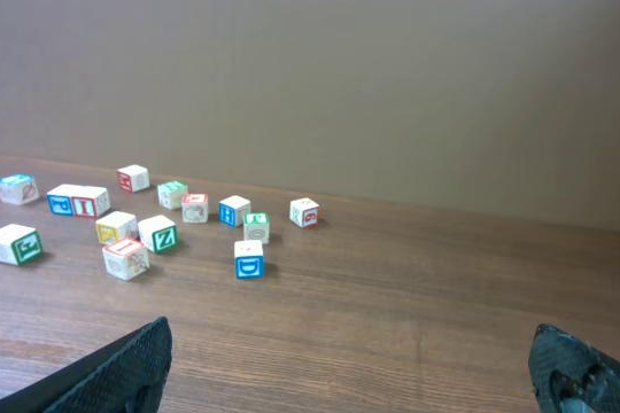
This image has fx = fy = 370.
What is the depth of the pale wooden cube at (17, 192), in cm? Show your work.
Real span ≈ 3.8 cm
Edges: (13, 175), (21, 203)
Span in pixels = √((21 - 13)² + (203 - 175)²) = 29 px
Distance from the camera = focal length × real span / span in pixels = 370 × 3.8 / 29 = 48.5 cm
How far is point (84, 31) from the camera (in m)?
0.542
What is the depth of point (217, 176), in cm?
63.3
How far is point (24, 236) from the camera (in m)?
0.380
